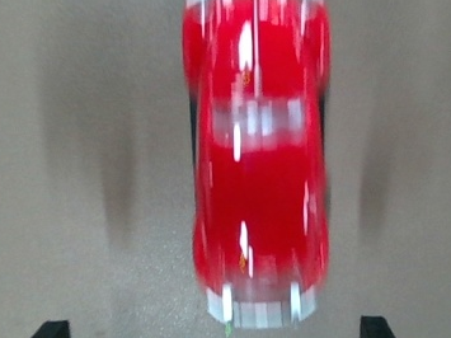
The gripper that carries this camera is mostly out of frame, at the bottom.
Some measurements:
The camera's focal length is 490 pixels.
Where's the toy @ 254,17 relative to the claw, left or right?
That's right.
